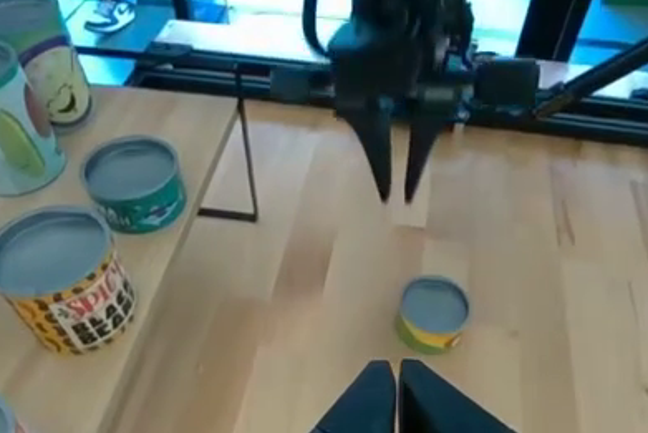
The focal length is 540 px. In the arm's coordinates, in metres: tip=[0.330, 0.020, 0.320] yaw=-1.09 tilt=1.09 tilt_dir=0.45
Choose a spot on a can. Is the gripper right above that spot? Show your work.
Can: pixel (433, 311)
Going straight down, the gripper lands: below the picture
Offset right in the picture ≈ 0.084 m
Offset up in the picture ≈ 0.246 m
Picture right, in the arm's axes = (cos(yaw), sin(yaw)) = (cos(-1.09), sin(-1.09)) = (0.462, -0.887)
Picture up, in the arm's axes = (-sin(yaw), cos(yaw)) = (0.887, 0.462)
Move = offset right · picture right + offset up · picture up = 0.084 · (0.462, -0.887) + 0.246 · (0.887, 0.462) = (0.257, 0.039) m
Goal = tip + move = (0.330, 0.020) + (0.257, 0.039) = (0.587, 0.059) m
Length of the move = √(0.257² + 0.039²) = 0.260 m
Lined up (within 0.02 m)? 0.260 ≥ 0.02, so no
